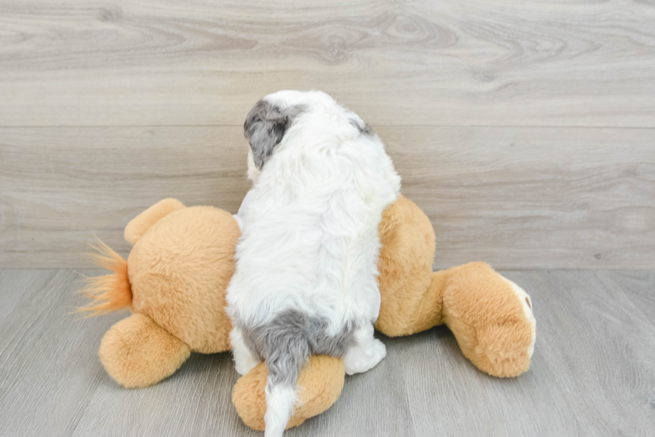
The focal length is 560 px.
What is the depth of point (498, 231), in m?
0.81
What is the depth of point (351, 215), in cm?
56.2
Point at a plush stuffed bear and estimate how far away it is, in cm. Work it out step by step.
Pixel: (200, 319)
Opposite edges: (83, 289), (531, 312)
Apparent size = √((531 - 83)² + (312 - 289)²) = 449 px
Actual size ≈ 50.0 cm
Distance from the camera = focal length × actual size / apparent size = 560 × 50.0 / 449 = 62.4 cm
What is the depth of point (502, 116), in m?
0.74
